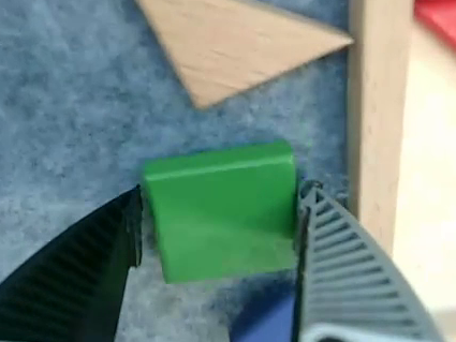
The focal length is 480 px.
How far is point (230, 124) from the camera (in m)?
0.115
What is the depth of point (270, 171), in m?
0.111
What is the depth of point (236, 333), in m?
0.141
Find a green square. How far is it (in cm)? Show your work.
Location: (221, 210)
Endpoints: (154, 222), (295, 203)
Size in the image = sqrt((295 - 154)^2 + (222 - 203)^2) = 142 px
True size: about 3.4 cm
Depth = focal length * true size / size in the image = 480 * 3.4 / 142 = 11.5 cm
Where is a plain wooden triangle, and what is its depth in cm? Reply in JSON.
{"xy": [223, 45], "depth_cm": 9.5}
